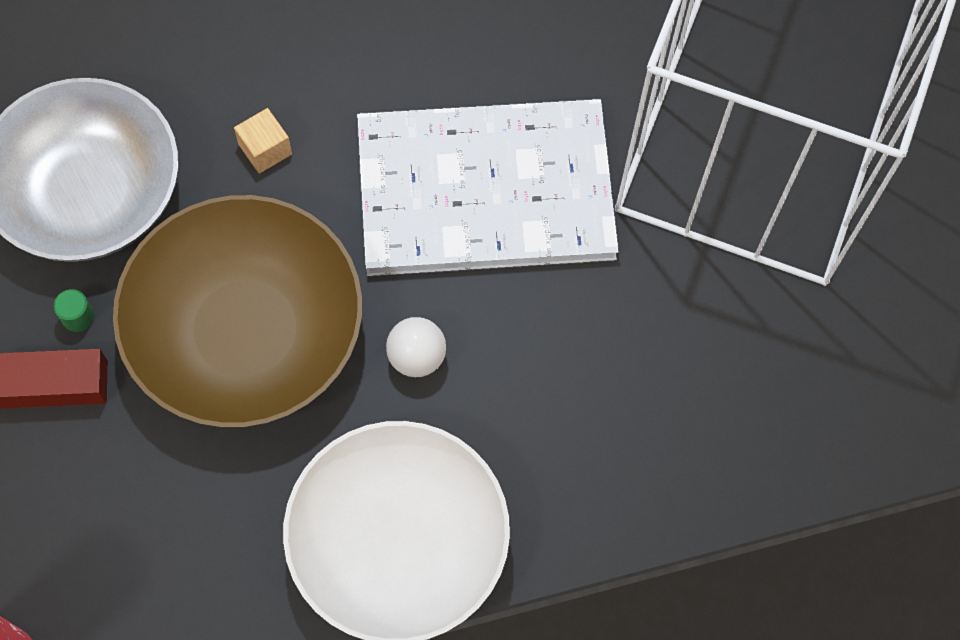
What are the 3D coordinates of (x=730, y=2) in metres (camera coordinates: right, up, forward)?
(0.186, 0.235, 1.168)

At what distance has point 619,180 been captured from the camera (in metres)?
1.116

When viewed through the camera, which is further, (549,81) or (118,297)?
(549,81)

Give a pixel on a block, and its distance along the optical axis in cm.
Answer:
(263,140), 109.2 cm

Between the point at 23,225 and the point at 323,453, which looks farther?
the point at 23,225

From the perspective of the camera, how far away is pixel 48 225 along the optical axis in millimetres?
1092

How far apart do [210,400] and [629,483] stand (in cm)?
28.2

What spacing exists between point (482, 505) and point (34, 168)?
0.397 m

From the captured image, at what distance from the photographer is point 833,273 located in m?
1.069

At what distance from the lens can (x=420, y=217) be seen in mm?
1088

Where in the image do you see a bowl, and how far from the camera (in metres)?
[396,532], 1.021 metres

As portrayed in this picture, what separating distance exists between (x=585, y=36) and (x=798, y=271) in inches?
9.27

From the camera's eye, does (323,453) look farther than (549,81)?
No

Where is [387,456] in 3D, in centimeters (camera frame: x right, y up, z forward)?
(-6.0, -8.9, 102.9)

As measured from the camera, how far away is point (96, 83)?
1.095 meters

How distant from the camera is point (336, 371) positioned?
1019mm

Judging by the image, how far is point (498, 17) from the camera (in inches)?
45.68

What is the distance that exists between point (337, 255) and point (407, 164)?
93 mm

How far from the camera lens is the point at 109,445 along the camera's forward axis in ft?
3.422
